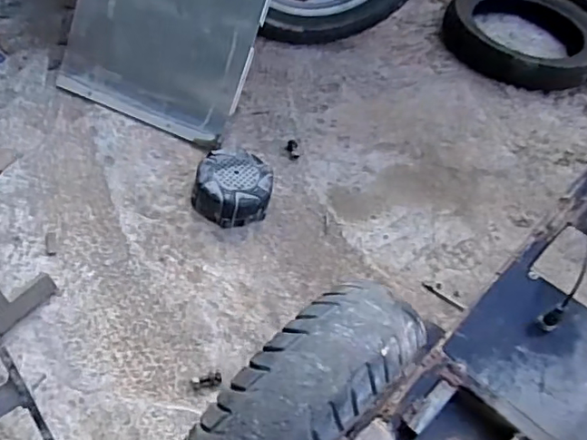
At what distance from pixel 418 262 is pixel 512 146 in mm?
394

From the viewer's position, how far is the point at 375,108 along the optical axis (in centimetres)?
116.3

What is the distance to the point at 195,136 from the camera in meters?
1.04

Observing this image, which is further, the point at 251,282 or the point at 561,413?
the point at 251,282

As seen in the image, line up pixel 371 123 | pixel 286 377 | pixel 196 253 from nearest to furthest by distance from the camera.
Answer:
pixel 286 377
pixel 196 253
pixel 371 123

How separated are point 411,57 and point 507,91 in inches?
9.02

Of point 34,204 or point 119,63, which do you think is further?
point 119,63

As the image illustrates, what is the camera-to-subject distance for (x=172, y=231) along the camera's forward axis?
0.89 meters

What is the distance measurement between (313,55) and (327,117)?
0.16 m

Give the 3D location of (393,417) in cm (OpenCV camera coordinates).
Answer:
(11.0, 22.6, 65.2)

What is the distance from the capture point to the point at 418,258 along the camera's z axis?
0.96 meters

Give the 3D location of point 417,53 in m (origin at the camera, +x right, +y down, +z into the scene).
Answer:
(0.272, -0.376, 1.288)

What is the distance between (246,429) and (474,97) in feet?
3.43

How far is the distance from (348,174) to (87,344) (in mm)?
560

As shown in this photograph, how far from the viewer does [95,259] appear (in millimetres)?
827

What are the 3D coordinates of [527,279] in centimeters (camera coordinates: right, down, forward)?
(29.1, 7.6, 74.9)

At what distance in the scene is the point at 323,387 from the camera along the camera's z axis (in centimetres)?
39.6

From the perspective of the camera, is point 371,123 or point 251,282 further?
point 371,123

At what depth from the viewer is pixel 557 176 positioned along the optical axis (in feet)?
3.70

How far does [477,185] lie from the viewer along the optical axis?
109.2cm

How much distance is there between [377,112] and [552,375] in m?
0.63

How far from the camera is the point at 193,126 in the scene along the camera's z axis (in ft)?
3.45

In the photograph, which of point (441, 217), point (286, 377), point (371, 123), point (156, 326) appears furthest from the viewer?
point (371, 123)
